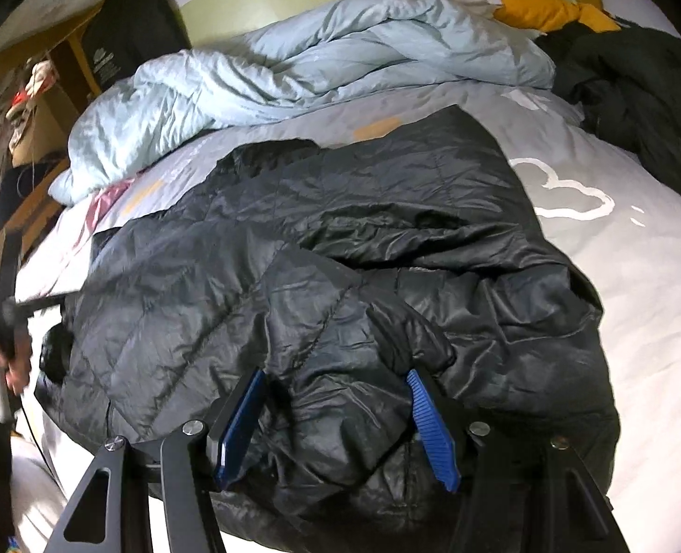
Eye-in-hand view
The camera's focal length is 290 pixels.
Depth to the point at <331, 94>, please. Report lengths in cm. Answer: The depth is 53.4 cm.
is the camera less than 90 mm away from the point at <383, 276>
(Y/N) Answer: N
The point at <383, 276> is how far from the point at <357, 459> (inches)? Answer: Estimated: 3.5 in.
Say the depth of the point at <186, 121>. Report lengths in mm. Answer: It's about 630 mm away.
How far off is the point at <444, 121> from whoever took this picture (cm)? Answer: 19.8 cm, roughly.
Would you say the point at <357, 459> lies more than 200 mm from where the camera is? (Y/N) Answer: N
